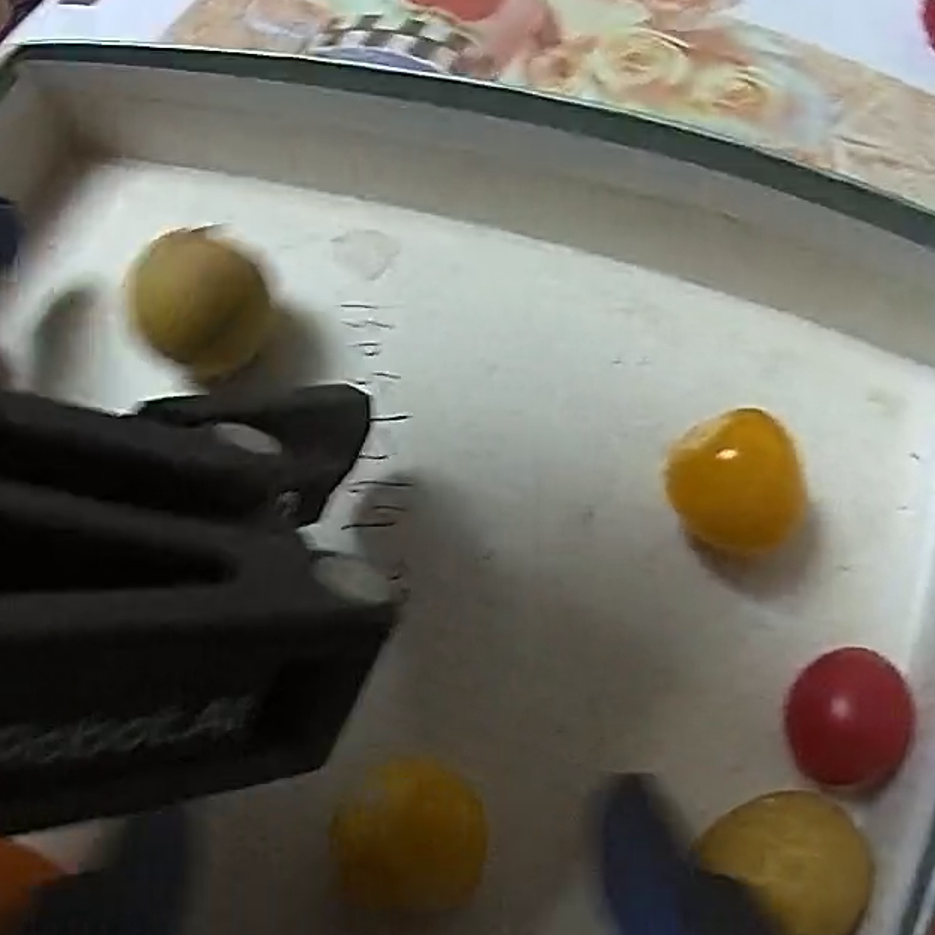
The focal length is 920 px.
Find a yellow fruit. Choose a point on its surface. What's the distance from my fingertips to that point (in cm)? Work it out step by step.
Where the fingertips would meet: at (398, 819), depth: about 12.9 cm
Yellow fruit: at (410, 837), depth: about 12.2 cm
Forward = object depth - fingertip depth = 12.2 - 12.9 = -0.7 cm
Right of the fingertips: about 0.2 cm
Down from the fingertips: about 0.0 cm
Straight-line distance = sqrt(forward^2 + right^2 + down^2) = sqrt((-0.7)^2 + 0.2^2 + 0.0^2) = 0.7 cm
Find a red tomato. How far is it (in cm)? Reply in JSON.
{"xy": [851, 717], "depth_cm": 11.5}
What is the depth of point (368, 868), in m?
0.12
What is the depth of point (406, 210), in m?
0.17
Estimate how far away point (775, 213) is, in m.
0.14
